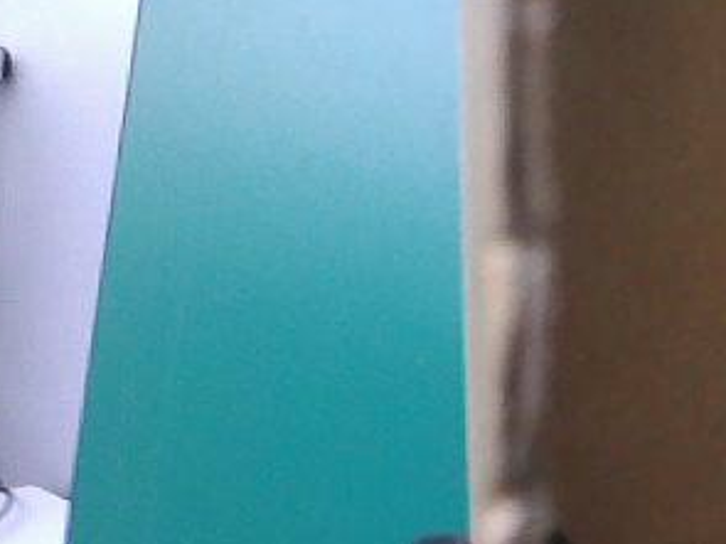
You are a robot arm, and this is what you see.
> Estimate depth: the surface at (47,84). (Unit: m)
2.017 meters.
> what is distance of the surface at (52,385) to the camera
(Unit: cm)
202.7 centimeters.
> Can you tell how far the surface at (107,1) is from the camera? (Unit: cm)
191.3 centimeters.
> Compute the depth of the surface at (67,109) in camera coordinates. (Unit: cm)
198.3 centimeters.
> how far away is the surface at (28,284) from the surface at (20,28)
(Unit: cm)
41.6 centimeters.
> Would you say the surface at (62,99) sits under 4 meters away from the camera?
Yes.
